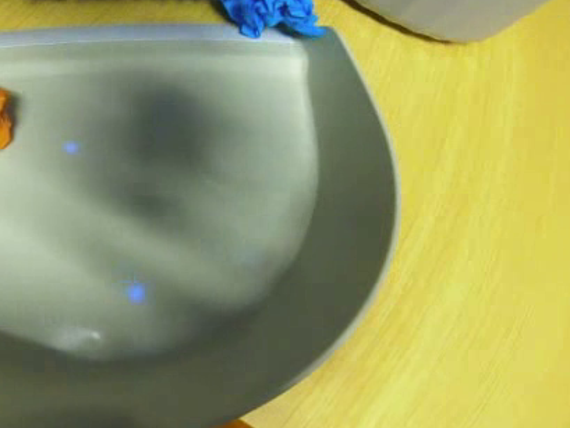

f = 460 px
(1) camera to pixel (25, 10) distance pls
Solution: 159 millimeters
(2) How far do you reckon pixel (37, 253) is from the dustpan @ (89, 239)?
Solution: 21 millimeters
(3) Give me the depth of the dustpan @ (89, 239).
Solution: 149 millimeters
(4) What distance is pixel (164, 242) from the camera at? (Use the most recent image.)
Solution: 159 millimeters
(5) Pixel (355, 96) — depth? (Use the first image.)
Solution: 172 millimeters
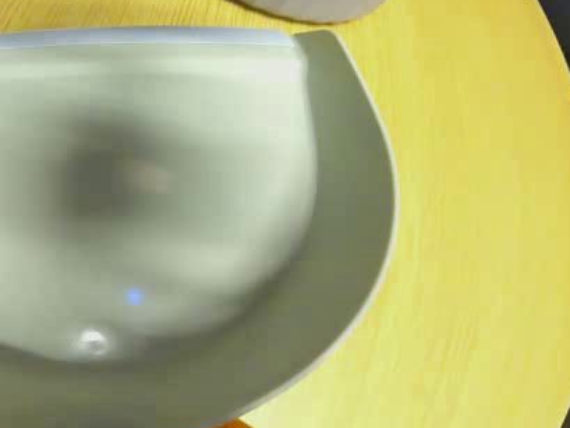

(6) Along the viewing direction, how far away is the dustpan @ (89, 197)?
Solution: 151 millimeters
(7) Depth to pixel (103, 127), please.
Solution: 155 millimeters
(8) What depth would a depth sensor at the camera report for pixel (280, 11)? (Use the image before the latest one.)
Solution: 174 millimeters
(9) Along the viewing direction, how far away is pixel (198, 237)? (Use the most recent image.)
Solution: 163 millimeters
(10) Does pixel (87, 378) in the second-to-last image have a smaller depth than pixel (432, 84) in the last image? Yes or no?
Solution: Yes
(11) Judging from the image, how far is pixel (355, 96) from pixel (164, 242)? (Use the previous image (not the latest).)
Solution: 98 millimeters
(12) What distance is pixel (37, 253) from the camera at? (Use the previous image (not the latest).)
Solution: 140 millimeters
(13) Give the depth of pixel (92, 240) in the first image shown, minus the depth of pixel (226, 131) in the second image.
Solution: -23 millimeters
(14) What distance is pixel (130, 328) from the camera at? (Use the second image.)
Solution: 147 millimeters
